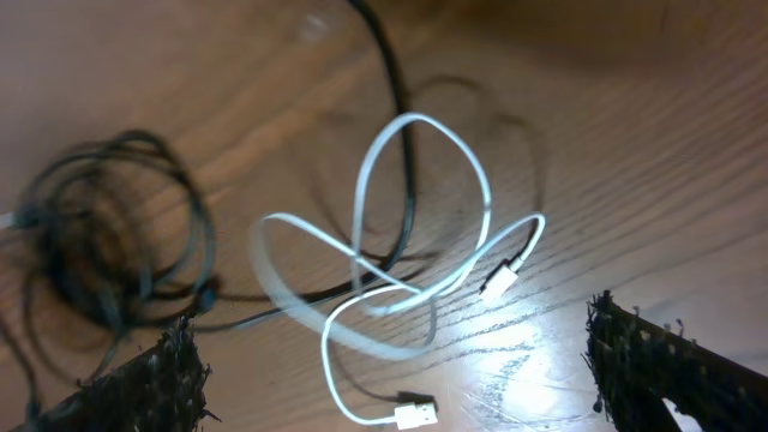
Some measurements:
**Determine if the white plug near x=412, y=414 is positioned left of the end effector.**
no

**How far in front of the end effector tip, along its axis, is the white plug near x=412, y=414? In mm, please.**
106

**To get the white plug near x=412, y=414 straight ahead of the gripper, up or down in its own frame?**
down

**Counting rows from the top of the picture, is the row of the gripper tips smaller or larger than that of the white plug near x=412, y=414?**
smaller

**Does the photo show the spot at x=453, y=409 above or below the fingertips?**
below

